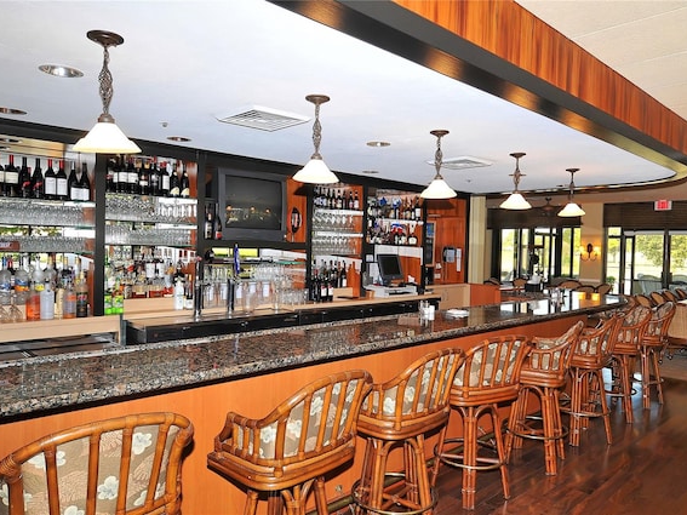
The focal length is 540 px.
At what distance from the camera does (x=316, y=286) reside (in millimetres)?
6401

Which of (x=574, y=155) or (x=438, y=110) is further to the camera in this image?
(x=574, y=155)

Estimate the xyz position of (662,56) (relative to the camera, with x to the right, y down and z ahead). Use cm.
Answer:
(195, -123, 330)

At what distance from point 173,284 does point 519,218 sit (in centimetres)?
1187

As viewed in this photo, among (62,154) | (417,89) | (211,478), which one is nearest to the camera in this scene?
(211,478)

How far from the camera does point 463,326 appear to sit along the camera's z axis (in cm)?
365

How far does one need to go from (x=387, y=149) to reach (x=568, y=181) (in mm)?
3167

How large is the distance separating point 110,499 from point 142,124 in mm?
3248

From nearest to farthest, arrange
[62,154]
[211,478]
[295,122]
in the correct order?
[211,478] < [295,122] < [62,154]

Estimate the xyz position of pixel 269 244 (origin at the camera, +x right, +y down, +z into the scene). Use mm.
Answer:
(-801, -145, 5917)

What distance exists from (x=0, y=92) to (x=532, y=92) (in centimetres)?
318

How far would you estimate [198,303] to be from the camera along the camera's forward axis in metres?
5.14

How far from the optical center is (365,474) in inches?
111

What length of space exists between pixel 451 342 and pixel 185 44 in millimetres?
2482

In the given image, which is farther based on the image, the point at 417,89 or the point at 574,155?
the point at 574,155

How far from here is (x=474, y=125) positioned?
391cm

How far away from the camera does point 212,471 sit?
2.49 metres

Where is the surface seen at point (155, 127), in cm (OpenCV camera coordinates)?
(-148, -102, 431)

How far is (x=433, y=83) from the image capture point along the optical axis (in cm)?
295

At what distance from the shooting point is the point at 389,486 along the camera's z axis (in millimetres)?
3226

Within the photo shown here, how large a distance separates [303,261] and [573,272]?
404 inches

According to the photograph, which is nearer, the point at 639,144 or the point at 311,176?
the point at 311,176

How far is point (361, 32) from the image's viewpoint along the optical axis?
216 centimetres
